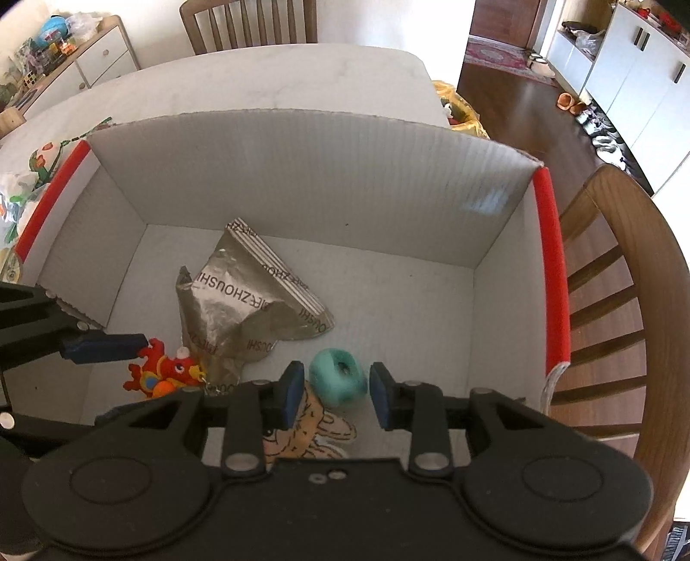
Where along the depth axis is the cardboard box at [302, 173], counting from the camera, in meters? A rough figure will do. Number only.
0.17
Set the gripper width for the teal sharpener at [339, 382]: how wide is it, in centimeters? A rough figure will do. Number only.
3
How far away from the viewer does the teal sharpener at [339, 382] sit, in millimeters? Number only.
170
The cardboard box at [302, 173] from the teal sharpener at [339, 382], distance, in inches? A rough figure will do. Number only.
5
